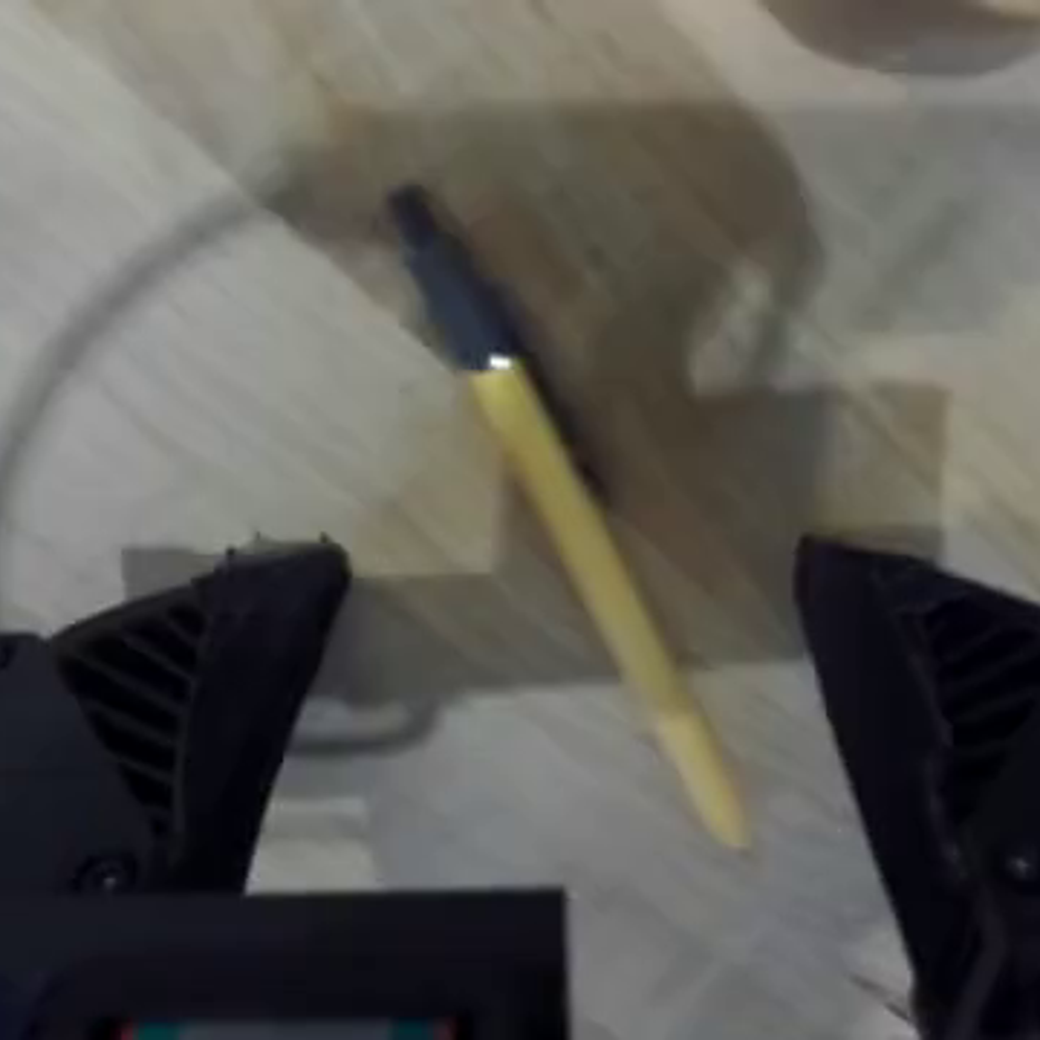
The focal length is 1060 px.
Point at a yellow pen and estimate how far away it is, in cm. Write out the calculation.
Location: (582, 582)
Edge pixels: (402, 192), (747, 827)
Apparent size = √((747 - 402)² + (827 - 192)²) = 723 px
Real size ≈ 13.9 cm
Depth = focal length · real size / apparent size = 1060 · 13.9 / 723 = 20.4 cm
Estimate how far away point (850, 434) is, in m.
0.193
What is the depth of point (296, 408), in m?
0.186
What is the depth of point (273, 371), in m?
0.184
